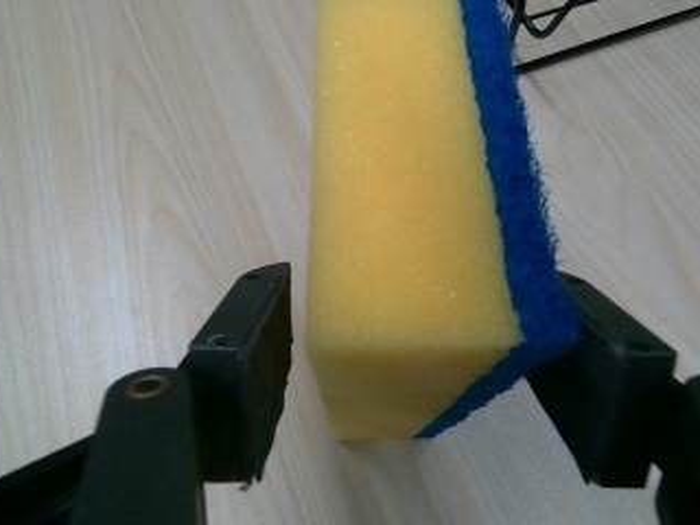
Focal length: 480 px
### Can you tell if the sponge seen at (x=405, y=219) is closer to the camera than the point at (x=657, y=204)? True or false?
True

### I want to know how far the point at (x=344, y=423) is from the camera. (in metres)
Estimated at 0.116 metres.

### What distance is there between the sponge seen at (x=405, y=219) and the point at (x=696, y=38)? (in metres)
Just about 0.269 metres.

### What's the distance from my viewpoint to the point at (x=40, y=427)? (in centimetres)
Approximately 15.8 centimetres.

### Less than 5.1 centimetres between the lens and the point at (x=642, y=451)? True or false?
False

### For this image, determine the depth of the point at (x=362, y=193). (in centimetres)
6.7 centimetres from the camera.

